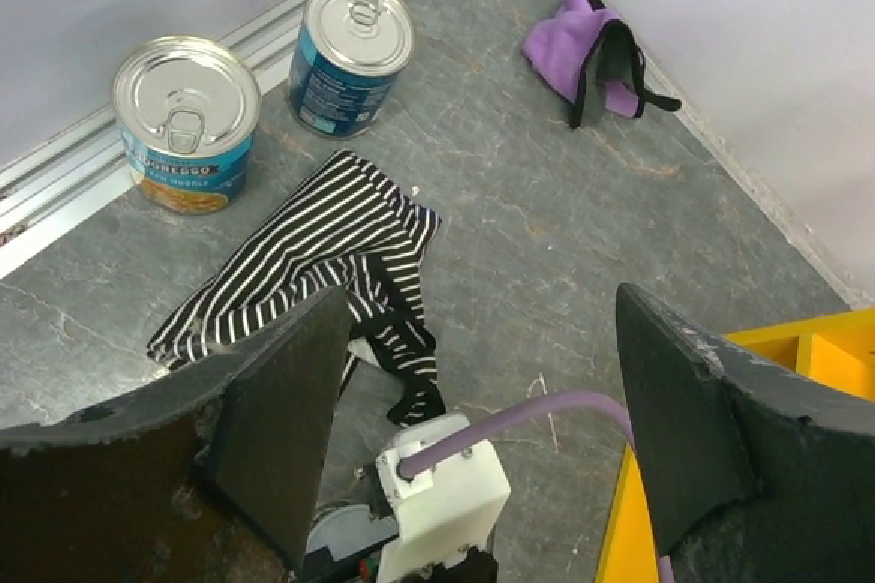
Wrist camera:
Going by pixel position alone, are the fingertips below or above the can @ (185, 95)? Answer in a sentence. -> In the image, the fingertips are below the can @ (185, 95).
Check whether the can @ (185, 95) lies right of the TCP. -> no
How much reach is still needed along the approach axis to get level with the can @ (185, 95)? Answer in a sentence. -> The forward offset of the can @ (185, 95) from the gripper's fingertips along the gripper's pointing direction is 214 mm.
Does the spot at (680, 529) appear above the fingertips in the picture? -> No.
